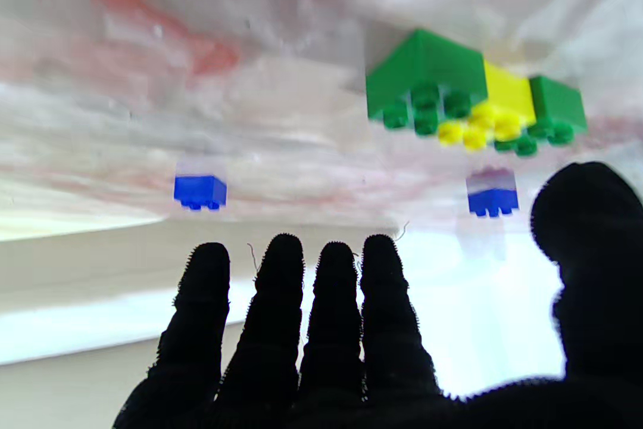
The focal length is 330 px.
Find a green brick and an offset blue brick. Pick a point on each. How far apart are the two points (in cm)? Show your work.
Green brick: at (428, 79), depth ≈ 11.2 cm
Offset blue brick: at (198, 189), depth ≈ 25.8 cm
Gap in the image plane ≈ 14.0 cm
Depth gap = 25.8 - 11.2 = 14.6 cm
Straight-line distance = √(gap in the image plane² + depth gap²) = √(14.0² + 14.6²) = 20.2 cm
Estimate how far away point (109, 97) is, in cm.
14.6
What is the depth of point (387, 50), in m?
0.120
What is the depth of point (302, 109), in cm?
16.1
